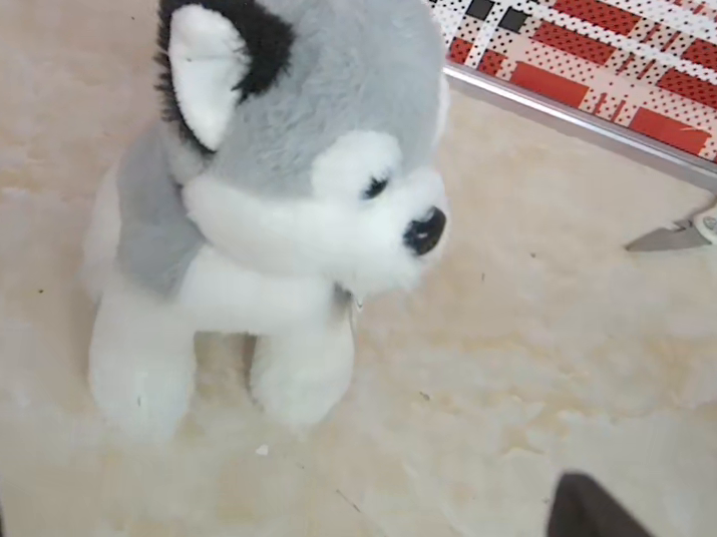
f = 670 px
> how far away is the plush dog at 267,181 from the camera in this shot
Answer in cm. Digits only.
21.8
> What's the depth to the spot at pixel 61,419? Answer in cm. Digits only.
33.5
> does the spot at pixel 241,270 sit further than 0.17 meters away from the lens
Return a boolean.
true
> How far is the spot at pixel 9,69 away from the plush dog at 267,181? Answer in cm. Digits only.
30.5
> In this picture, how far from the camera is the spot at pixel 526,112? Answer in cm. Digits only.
59.7
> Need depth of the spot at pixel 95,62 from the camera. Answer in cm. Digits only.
44.7
